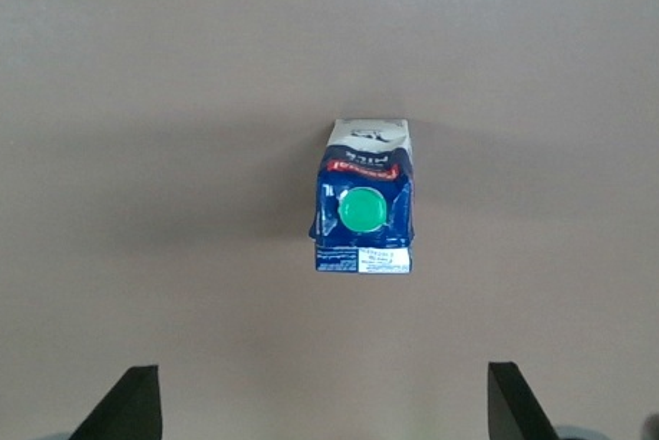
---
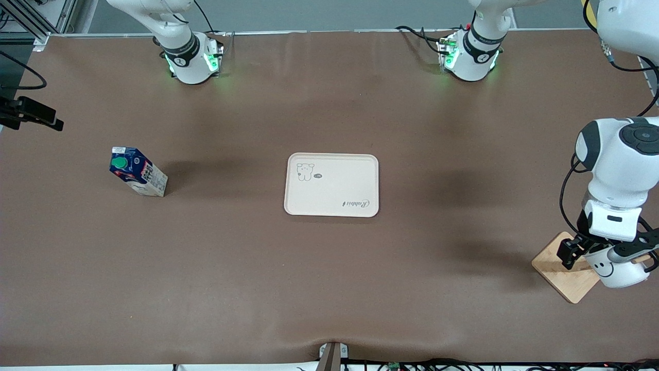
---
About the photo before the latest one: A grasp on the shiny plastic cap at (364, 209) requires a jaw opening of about 3.5 cm.
